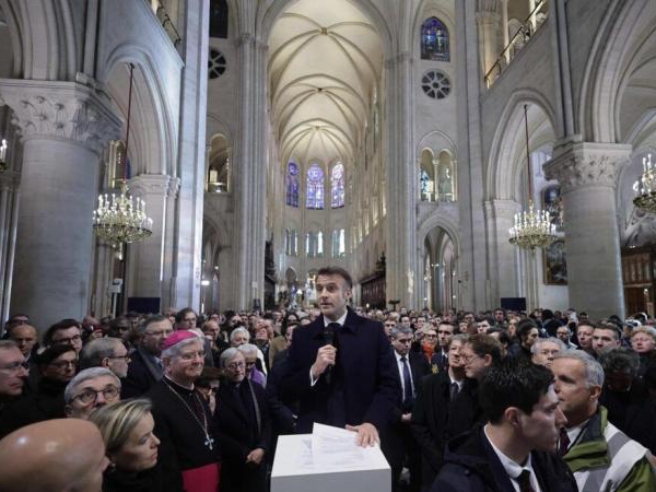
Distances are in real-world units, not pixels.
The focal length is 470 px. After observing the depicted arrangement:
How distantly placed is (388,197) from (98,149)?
63.5 ft

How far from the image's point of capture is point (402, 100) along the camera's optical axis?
82.9ft

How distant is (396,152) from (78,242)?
20.2 metres

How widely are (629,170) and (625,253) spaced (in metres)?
4.34

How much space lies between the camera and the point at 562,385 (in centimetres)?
234

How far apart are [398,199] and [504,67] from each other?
1108cm

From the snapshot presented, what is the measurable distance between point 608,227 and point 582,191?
2.93ft

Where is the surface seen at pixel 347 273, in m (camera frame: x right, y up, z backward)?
(0.10, -0.15, -2.53)

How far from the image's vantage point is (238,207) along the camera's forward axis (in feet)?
75.4

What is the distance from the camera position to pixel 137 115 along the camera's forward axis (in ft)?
39.9

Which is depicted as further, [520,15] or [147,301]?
[520,15]

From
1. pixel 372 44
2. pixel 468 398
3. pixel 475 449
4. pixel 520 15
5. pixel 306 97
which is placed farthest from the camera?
pixel 306 97

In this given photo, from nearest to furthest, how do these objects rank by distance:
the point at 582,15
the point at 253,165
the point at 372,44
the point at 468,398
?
the point at 468,398 < the point at 582,15 < the point at 253,165 < the point at 372,44

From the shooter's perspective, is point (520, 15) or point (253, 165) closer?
point (520, 15)

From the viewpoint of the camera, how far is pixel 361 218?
40.5m

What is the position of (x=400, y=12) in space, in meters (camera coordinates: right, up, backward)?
(4.02, 12.88, -25.79)

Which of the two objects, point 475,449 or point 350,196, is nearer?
point 475,449

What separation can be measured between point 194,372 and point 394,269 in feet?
74.1

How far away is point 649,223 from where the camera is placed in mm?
23537

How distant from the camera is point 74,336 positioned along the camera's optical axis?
431 cm

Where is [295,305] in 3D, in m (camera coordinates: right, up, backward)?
(-2.51, -4.66, -36.88)

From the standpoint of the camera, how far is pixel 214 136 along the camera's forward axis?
23.7 metres

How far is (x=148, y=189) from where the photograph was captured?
1206cm
